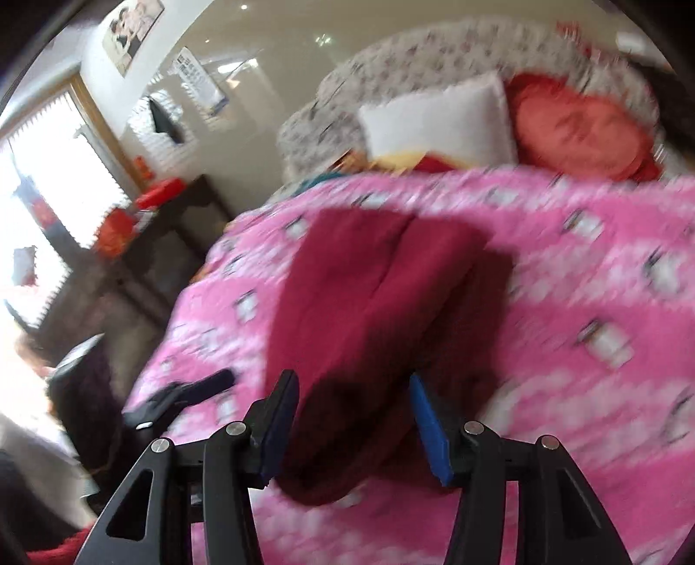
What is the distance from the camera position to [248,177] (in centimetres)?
143.6

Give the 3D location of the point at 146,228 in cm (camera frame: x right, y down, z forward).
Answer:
(-120.1, -46.8, 120.8)

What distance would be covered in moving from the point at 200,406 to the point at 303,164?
849 millimetres

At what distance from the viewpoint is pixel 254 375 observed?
29.0 cm

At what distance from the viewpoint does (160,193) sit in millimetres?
1463

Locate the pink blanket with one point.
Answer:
(587, 283)

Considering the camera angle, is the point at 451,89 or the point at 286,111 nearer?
the point at 451,89

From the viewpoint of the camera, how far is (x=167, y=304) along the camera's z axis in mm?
1378

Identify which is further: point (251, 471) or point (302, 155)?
point (302, 155)

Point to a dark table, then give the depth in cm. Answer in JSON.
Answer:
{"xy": [152, 244], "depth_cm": 126.8}

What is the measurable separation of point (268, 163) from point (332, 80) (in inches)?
30.25

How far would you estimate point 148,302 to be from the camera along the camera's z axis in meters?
1.895

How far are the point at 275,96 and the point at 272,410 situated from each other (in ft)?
4.460

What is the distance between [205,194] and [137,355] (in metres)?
1.531

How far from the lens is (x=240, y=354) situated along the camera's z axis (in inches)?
12.44

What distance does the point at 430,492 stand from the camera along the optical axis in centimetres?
13.8

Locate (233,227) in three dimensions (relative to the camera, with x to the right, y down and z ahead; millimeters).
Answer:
(-315, -218, 660)

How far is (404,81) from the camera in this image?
544mm
